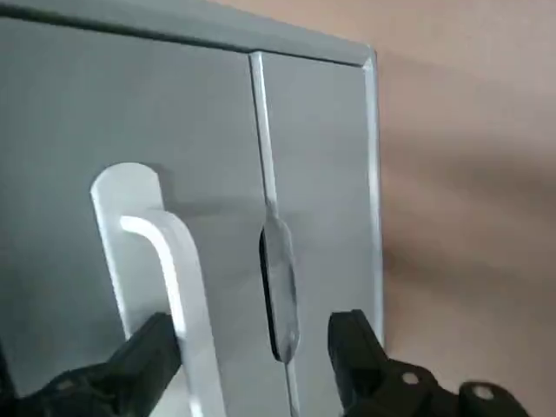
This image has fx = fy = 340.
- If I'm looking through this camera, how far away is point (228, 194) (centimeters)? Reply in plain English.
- 18.9 centimetres, roughly.
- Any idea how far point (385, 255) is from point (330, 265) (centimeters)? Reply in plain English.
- Estimated: 10.3 centimetres.
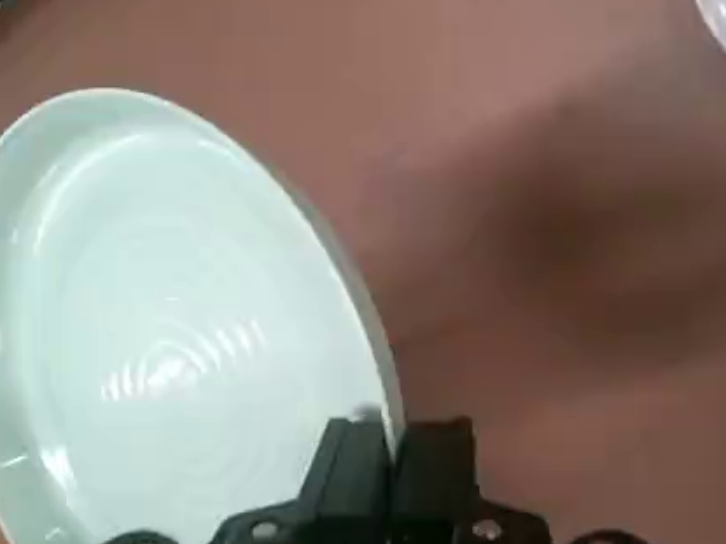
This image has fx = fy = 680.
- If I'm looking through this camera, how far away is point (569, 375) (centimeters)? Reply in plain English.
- 50.2 centimetres, roughly.
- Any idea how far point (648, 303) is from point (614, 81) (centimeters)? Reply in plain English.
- Estimated: 15.7 centimetres.
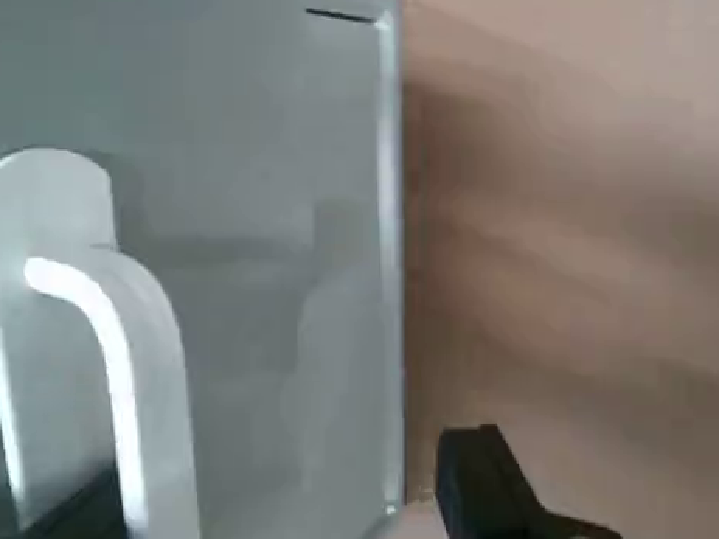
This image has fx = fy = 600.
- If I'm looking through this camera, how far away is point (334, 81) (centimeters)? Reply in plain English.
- 30.2 centimetres, roughly.
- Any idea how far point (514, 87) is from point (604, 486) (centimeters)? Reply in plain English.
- Estimated: 22.0 centimetres.
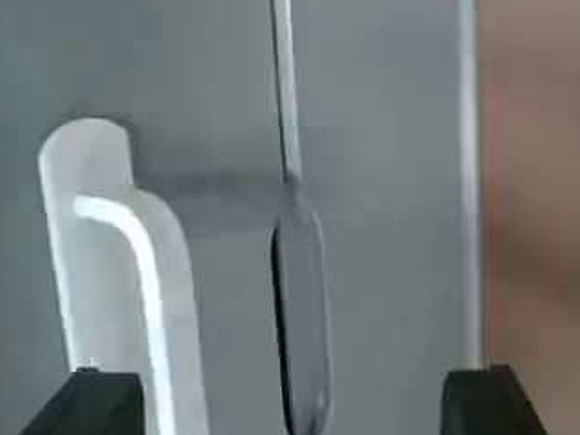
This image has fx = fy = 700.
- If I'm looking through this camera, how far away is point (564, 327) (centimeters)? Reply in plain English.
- 39.6 centimetres, roughly.
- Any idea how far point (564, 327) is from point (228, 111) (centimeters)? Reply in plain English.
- Estimated: 25.3 centimetres.
